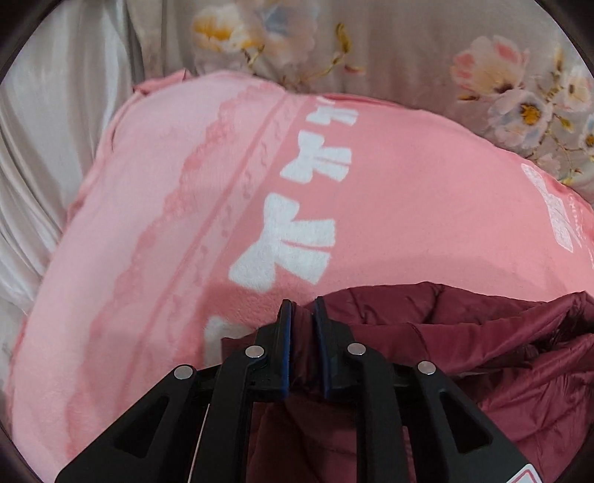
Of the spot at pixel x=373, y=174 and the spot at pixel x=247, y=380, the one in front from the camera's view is the spot at pixel x=247, y=380.
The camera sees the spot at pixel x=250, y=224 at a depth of 24 cm.
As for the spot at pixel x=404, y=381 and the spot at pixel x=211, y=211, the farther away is the spot at pixel x=211, y=211.
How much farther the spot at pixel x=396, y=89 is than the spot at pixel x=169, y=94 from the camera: 6 cm.
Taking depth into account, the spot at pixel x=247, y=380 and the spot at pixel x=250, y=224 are 19 cm apart.
